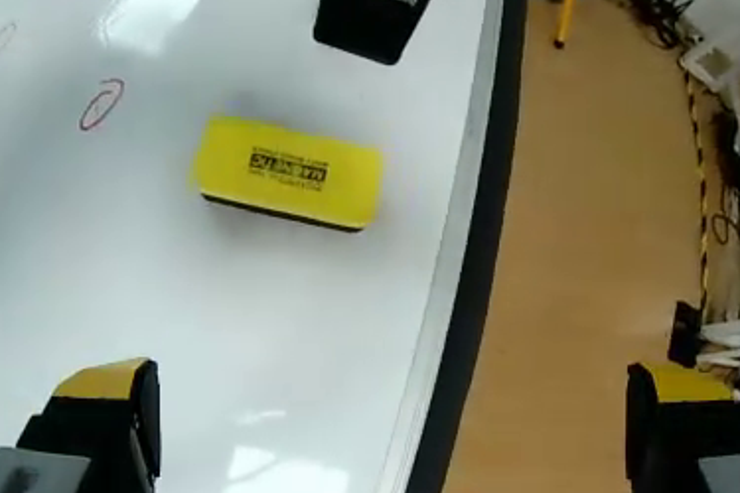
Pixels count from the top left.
> Compute the depth of the yellow eraser at (253, 164) in camera coordinates. A rough figure will do.
0.23 m
> How wide must the gripper open to fit around the yellow eraser at (253, 164)? A rough figure will do.
0.05 m
> Measure the yellow eraser at (253, 164) for me, longest side. A rough figure will do.
0.11 m
